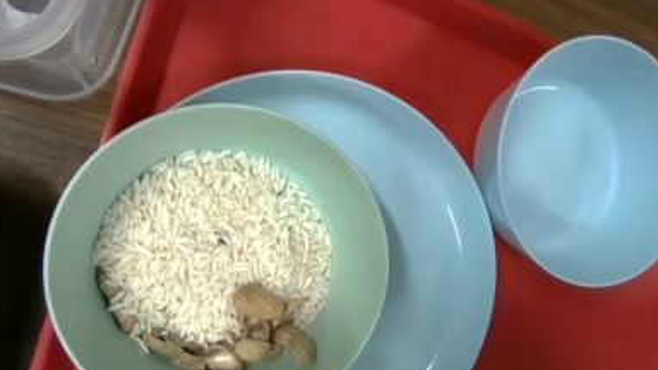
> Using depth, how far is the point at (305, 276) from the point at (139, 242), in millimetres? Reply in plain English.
Going straight from the point at (305, 276) to the point at (139, 242) covers 69 millimetres.
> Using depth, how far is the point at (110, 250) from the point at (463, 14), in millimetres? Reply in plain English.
Going straight from the point at (110, 250) to the point at (463, 14) covers 190 millimetres.
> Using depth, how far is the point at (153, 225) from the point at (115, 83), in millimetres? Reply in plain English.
Going straight from the point at (153, 225) to the point at (115, 83) covers 62 millimetres.
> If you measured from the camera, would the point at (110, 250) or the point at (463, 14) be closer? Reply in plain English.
Comparing the point at (110, 250) and the point at (463, 14), the smaller distance from the camera belongs to the point at (110, 250).
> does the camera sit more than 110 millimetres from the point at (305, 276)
Yes
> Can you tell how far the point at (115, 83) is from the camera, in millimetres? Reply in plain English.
The range from the camera to the point at (115, 83) is 248 millimetres.
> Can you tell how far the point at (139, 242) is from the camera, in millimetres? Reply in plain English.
Seen from the camera, the point at (139, 242) lies at a depth of 230 millimetres.
